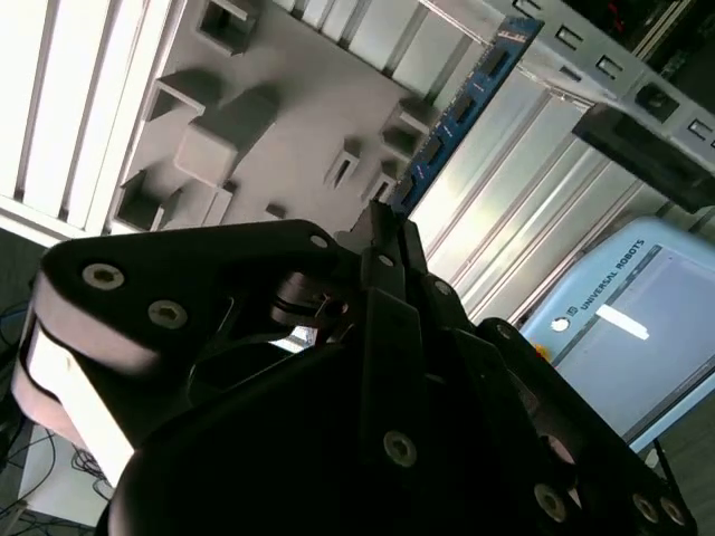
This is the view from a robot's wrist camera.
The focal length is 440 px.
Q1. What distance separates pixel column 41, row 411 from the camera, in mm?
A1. Approx. 83 mm.

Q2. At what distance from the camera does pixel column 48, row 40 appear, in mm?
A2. Approx. 333 mm.

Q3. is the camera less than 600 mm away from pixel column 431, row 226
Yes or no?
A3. Yes.

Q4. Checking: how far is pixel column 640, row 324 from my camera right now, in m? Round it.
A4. Approx. 0.43 m.

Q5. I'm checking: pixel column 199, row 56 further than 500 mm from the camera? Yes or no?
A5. No.

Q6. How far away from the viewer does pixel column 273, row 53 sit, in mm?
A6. Approx. 332 mm.

